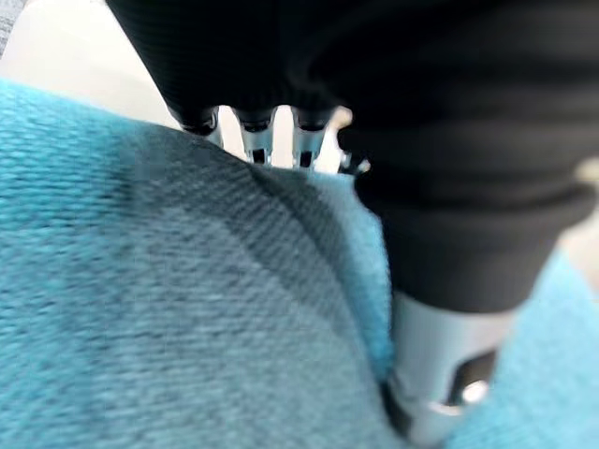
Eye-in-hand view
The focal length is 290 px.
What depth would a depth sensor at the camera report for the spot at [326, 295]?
3.6 inches
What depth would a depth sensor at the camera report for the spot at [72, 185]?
2.8 inches
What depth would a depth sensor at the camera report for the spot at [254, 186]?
3.9 inches
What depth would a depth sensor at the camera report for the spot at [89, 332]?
2.4 inches
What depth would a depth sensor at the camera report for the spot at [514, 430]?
3.7 inches
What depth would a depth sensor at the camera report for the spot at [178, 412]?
2.4 inches
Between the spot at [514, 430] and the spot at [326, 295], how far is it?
2.9 inches
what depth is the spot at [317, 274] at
3.6 inches
